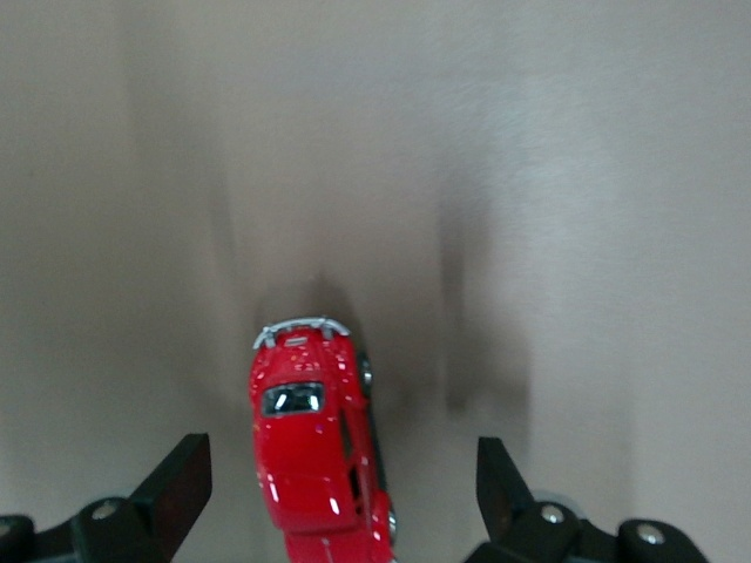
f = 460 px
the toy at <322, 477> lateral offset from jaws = Left: 0.7 centimeters.
